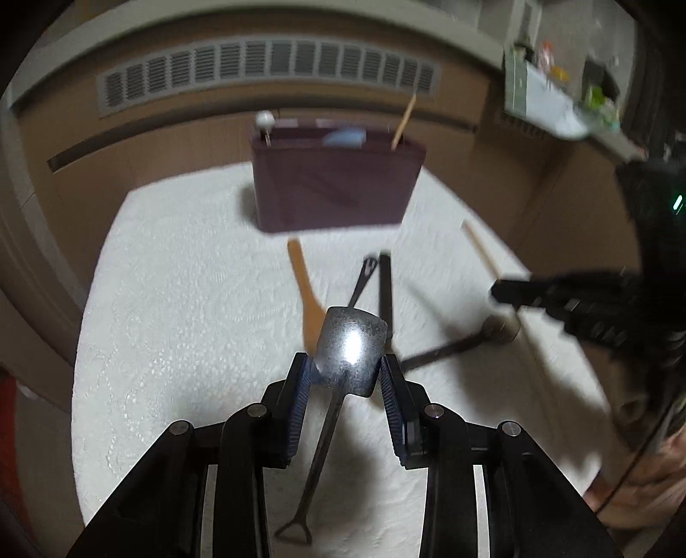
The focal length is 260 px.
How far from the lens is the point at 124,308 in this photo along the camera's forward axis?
7.36 inches

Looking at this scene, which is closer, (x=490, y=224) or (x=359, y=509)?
(x=359, y=509)

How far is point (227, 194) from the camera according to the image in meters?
0.324

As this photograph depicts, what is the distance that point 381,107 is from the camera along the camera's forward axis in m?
0.393

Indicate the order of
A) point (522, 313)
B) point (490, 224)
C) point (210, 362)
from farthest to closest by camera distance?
point (490, 224) → point (522, 313) → point (210, 362)

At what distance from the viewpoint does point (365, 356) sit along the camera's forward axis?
13.0 centimetres

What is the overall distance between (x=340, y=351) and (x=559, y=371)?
26.1 centimetres

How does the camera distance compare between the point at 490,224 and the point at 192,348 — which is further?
the point at 490,224

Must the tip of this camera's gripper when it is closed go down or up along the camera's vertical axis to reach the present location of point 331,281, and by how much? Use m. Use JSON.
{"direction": "up", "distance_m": 0.043}

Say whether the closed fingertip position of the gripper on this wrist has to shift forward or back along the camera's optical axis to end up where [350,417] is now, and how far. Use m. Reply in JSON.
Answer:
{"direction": "forward", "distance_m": 0.037}

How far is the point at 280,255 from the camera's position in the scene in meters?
0.260

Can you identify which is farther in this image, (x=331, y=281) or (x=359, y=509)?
(x=331, y=281)

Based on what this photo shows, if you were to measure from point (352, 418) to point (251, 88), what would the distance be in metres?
0.435

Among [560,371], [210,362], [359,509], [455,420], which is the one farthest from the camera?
[560,371]

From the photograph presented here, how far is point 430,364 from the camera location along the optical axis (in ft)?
0.668

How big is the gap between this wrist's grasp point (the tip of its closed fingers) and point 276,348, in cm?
8.3

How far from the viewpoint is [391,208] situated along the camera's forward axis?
0.298 meters

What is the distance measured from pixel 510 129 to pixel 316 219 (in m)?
0.608

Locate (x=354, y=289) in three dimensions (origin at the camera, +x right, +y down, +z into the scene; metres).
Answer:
(0.010, 0.000, 0.245)

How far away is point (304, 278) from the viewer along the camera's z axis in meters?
0.240

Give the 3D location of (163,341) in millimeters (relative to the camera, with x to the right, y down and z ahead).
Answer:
(-147, 42, 178)

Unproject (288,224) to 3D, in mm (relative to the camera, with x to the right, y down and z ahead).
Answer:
(-59, -71, 274)

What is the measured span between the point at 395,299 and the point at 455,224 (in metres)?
0.193

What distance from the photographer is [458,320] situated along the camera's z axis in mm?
238

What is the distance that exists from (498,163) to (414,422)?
742 mm

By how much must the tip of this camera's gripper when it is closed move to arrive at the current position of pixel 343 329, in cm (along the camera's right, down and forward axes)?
(0.0, -1.4, 0.6)

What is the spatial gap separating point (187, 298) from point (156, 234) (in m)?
0.123
